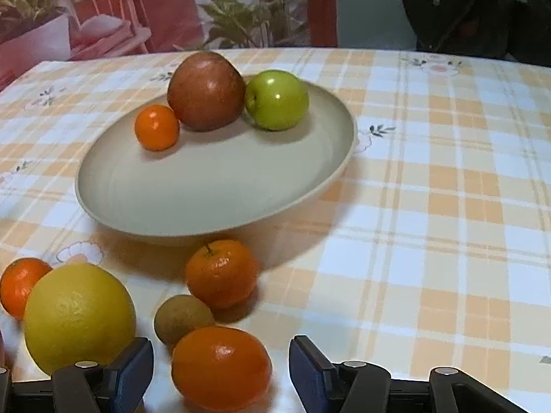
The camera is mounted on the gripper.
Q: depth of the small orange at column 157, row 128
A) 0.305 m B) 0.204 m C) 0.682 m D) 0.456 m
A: A
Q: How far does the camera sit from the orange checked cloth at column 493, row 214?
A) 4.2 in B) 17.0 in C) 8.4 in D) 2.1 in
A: C
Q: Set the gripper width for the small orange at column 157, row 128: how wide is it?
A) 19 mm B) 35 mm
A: B
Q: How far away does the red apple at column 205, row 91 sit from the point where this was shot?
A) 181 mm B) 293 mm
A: B
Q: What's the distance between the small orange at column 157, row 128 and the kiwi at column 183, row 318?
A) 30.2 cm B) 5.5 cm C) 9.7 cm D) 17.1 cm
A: D
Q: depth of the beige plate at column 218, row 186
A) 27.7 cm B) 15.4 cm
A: A
